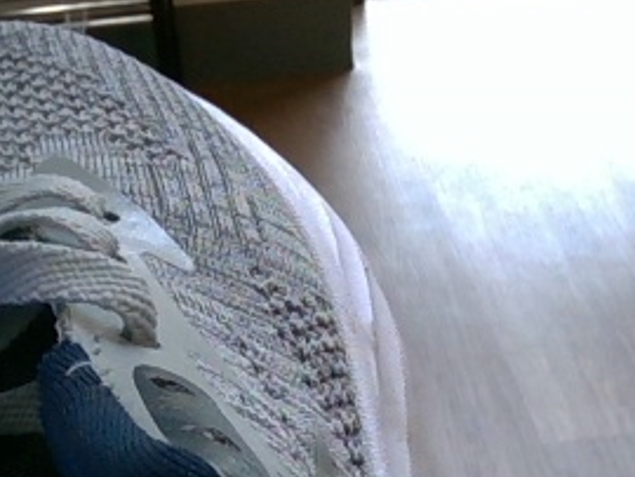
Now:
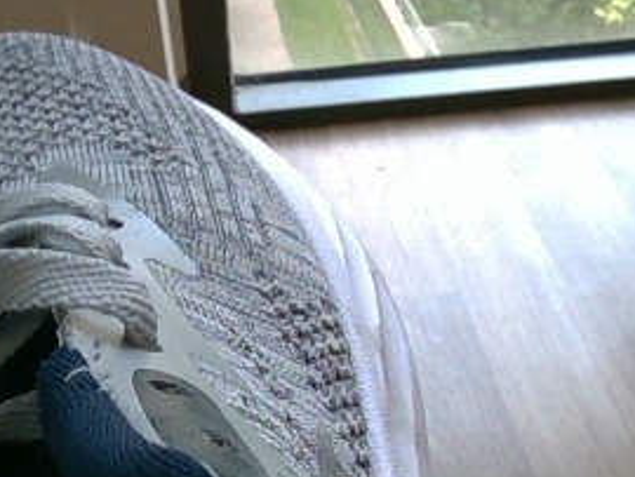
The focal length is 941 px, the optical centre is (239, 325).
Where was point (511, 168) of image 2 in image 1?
[520, 167]
